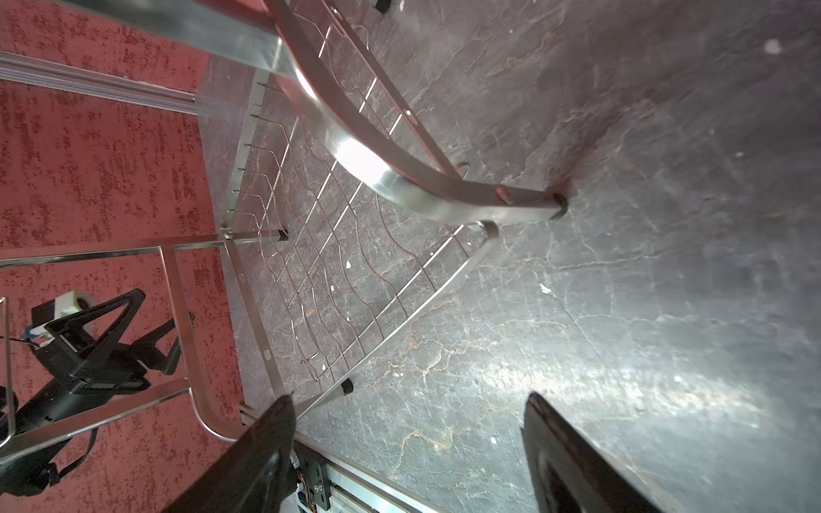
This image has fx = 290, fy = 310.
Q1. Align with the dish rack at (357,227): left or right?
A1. left

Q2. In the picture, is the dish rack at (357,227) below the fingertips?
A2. No

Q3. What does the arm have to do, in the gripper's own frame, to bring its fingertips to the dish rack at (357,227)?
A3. Left: 5.6 cm, then down: 3.3 cm, then forward: 23.6 cm

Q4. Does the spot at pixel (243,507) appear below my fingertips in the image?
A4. Yes

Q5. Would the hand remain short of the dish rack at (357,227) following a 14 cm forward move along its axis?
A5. Yes

